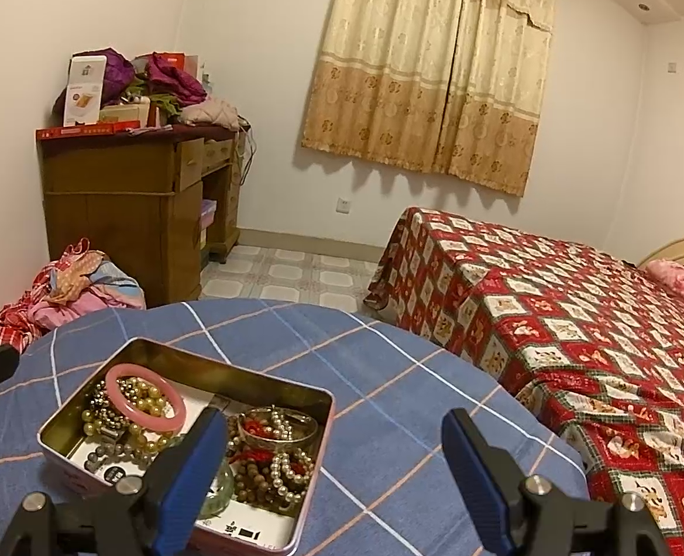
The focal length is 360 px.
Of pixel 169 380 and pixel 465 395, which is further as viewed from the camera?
pixel 465 395

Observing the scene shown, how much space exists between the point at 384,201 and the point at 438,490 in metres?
2.197

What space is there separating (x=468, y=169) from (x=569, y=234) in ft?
3.512

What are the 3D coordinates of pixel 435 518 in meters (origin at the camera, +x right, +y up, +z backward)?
(0.075, -0.185, -0.228)

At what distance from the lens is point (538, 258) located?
112.2 centimetres

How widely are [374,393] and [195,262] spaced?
1278 millimetres

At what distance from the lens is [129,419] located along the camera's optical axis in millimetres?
232

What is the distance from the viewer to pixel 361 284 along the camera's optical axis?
2.123 meters

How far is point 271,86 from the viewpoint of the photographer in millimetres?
1975

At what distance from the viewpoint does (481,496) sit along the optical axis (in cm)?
7.2

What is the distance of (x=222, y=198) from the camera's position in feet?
6.157

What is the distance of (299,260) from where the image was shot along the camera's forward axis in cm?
228.6

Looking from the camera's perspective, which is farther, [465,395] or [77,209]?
[77,209]

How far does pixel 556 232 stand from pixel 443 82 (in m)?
1.411

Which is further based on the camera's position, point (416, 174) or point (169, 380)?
point (416, 174)

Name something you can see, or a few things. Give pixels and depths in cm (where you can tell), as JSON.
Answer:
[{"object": "pink bangle", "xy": [144, 394]}, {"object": "open metal tin", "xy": [258, 553], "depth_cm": 15.1}, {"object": "red patterned cover", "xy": [605, 343], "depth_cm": 55.4}]

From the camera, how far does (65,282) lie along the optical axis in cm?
88.5

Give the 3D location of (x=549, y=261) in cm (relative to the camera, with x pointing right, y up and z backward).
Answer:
(72.7, 7.5, -111.4)
